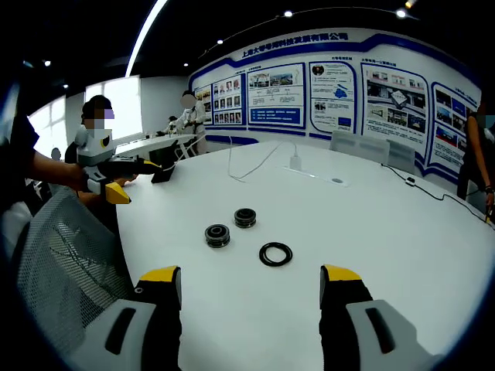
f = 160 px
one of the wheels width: 4 centimetres.
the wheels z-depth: 25 centimetres.
